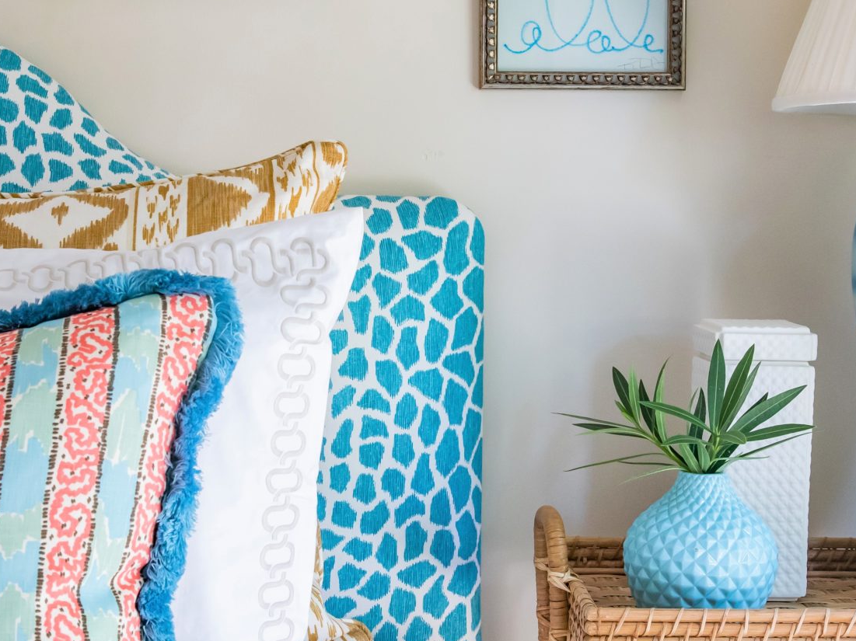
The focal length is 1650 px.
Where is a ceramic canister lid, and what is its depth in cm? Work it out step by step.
Pixel: (756, 338)
Edges: (693, 334), (814, 343)
Size in the image = √((814 - 693)² + (343 - 334)²) = 121 px
Actual size ≈ 11.2 cm
Distance = focal length · actual size / size in the image = 1650 · 11.2 / 121 = 152.7 cm
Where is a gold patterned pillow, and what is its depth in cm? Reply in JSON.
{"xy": [75, 224], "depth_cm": 141.4}
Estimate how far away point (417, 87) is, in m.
1.691
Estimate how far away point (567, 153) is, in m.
1.695
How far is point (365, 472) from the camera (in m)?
1.583
